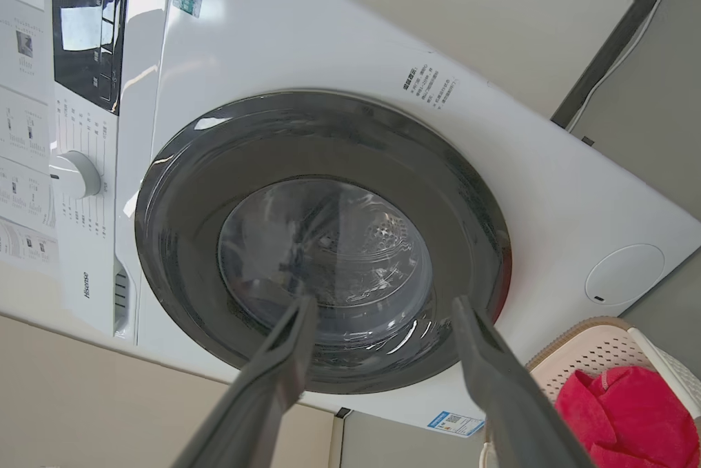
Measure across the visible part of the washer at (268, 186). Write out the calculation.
Physical span ≈ 79.8 cm
Opposite edges: (57, 129), (646, 290)
Span in pixels = √((646 - 57)² + (290 - 129)²) = 611 px
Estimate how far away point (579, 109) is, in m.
0.813
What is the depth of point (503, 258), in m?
0.407
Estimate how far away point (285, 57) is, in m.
0.325
